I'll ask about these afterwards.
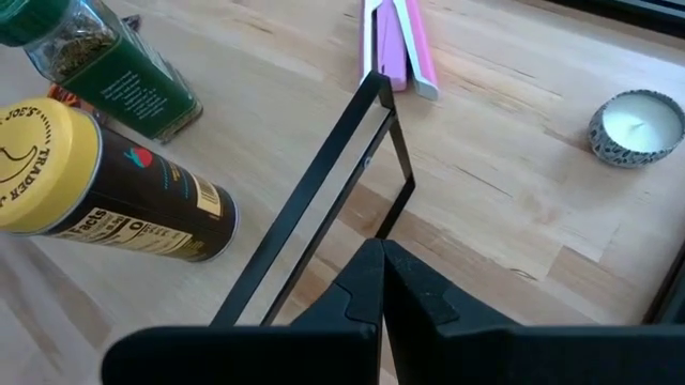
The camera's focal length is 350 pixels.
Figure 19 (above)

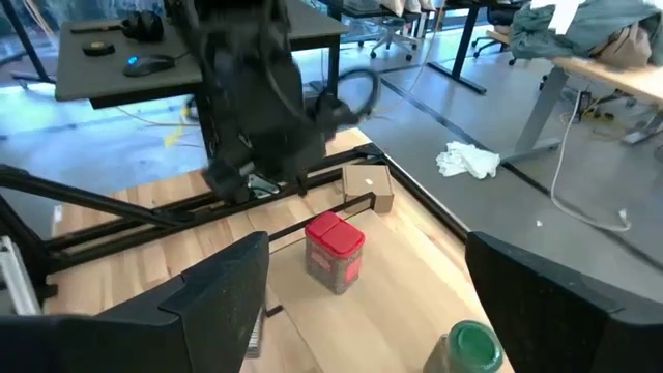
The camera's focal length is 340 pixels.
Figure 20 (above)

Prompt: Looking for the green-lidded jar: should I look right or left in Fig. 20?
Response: right

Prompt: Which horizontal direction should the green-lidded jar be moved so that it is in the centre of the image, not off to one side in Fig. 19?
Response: right

